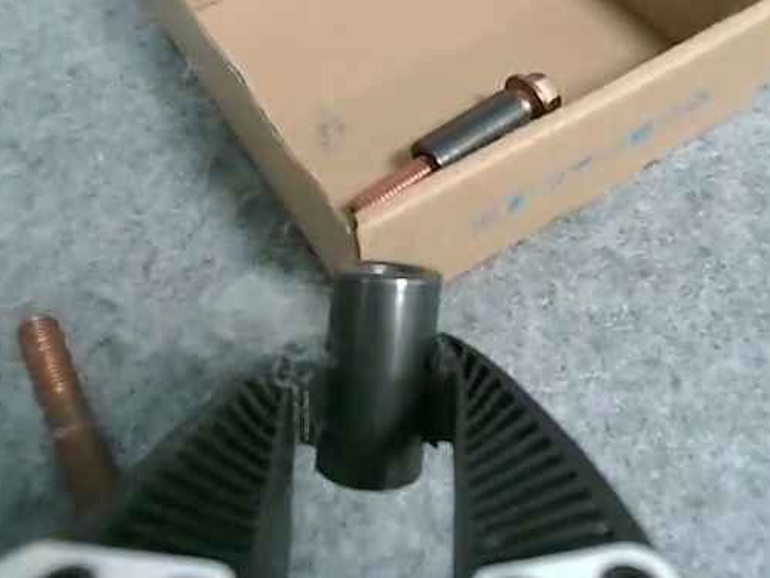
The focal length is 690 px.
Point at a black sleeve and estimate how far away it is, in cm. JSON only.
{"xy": [375, 368], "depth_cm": 12.2}
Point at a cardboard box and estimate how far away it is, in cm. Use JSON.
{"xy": [598, 152], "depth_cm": 18.9}
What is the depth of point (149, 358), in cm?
18.5
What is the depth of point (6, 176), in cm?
22.0
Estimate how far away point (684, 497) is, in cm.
16.7
